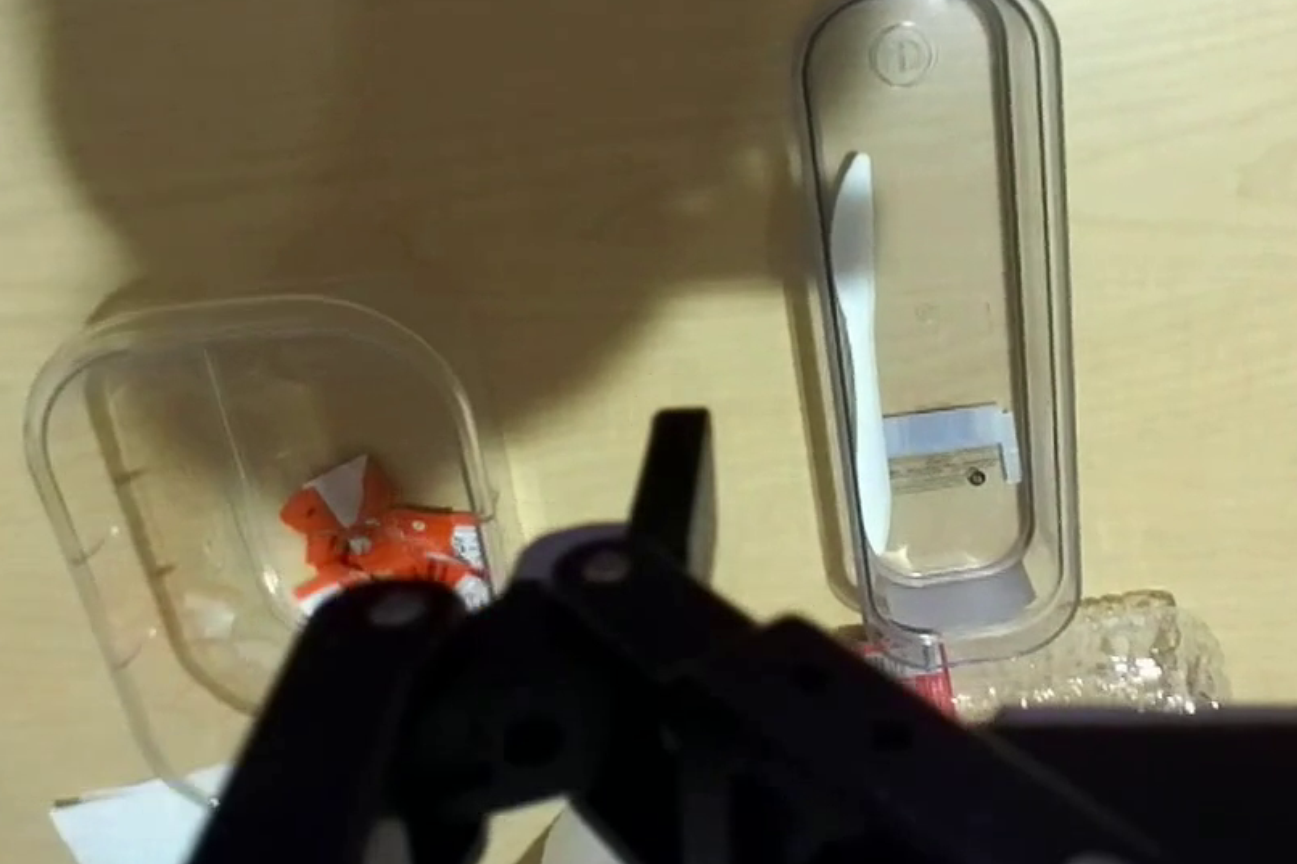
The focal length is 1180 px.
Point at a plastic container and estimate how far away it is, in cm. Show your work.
Position in the image: (201, 403)
Opposite edges: (81, 597), (466, 396)
Size in pixels = sqrt((466 - 81)^2 + (597 - 396)^2) = 434 px
Physical size: about 17.4 cm
Depth = focal length * physical size / size in pixels = 1180 * 17.4 / 434 = 47.3 cm
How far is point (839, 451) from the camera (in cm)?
46.0
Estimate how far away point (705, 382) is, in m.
0.446
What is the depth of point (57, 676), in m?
0.473
